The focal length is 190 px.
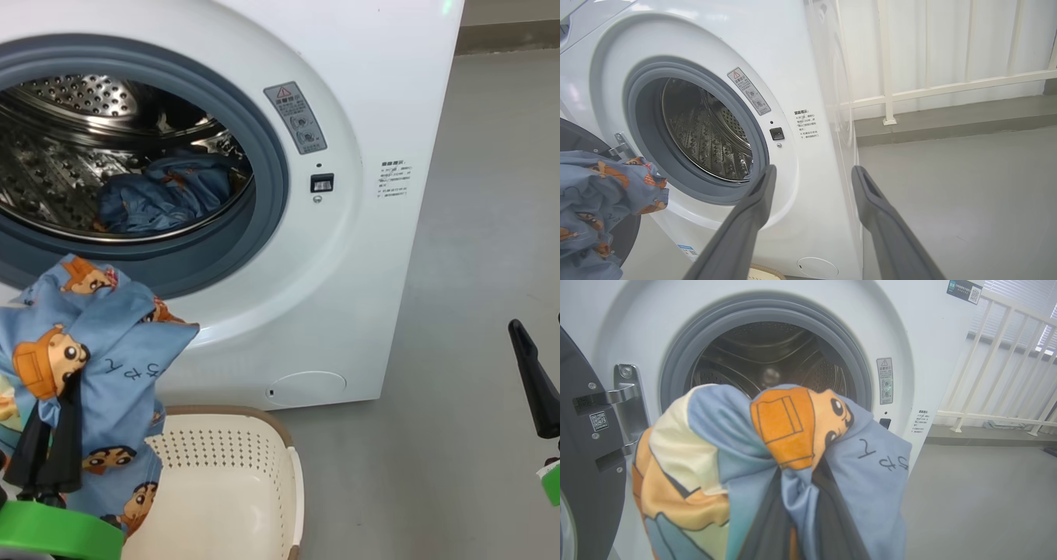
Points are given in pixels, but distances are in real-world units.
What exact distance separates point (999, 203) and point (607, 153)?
110.0 centimetres

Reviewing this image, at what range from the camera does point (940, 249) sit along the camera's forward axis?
19.96 inches

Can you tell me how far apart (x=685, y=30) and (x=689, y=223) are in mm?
478

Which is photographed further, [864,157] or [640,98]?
[864,157]

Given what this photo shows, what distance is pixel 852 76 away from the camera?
3.294ft

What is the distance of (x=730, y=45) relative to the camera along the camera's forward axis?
258 millimetres

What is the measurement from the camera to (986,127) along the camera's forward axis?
0.871 m

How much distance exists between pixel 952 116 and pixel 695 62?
1.147 m

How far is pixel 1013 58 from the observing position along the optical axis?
0.799 meters

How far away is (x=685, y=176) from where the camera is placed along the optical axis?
483 mm

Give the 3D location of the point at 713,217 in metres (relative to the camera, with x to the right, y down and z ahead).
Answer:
(-0.243, 0.210, 0.493)

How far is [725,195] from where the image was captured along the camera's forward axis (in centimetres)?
46.6

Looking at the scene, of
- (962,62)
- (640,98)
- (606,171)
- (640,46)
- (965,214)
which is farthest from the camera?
(962,62)

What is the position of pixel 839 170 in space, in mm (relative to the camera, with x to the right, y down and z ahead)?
(56, 53, 319)

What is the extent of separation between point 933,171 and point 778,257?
70.8 cm

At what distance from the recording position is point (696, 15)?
251 mm

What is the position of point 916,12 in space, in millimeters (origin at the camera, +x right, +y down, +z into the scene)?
(489, -560, 809)

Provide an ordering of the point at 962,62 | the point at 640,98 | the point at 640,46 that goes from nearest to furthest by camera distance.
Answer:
the point at 640,46 → the point at 640,98 → the point at 962,62

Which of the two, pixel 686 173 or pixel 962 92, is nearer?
pixel 686 173

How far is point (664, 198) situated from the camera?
26.8 centimetres

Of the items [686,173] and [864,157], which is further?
[864,157]

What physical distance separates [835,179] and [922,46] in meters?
0.893

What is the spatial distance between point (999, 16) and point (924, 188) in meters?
0.804
